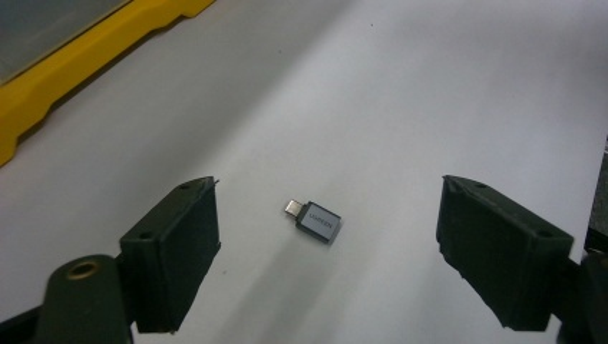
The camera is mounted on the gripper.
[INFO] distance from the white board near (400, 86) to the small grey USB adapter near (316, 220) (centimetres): 11
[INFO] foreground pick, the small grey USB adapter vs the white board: small grey USB adapter
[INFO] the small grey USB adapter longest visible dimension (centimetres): 3
